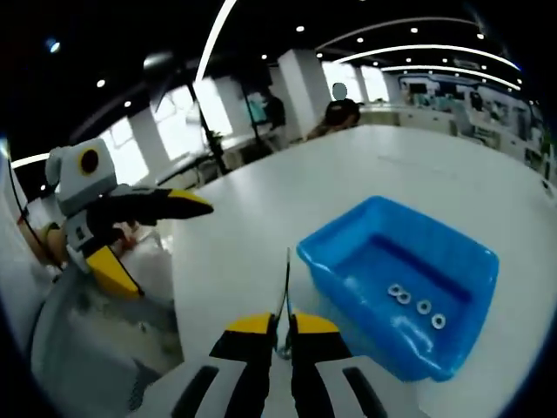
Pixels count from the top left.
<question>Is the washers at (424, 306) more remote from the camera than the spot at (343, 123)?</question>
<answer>Nope.</answer>
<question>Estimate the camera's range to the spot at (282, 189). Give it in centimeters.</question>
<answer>Approx. 42.7cm.</answer>
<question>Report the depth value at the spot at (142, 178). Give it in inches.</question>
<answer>Approx. 127.5in.</answer>
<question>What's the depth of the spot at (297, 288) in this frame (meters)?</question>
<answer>Approx. 0.193m.</answer>
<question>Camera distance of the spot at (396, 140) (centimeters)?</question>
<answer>Approx. 56.2cm.</answer>
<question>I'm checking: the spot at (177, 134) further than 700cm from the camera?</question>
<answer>Nope.</answer>
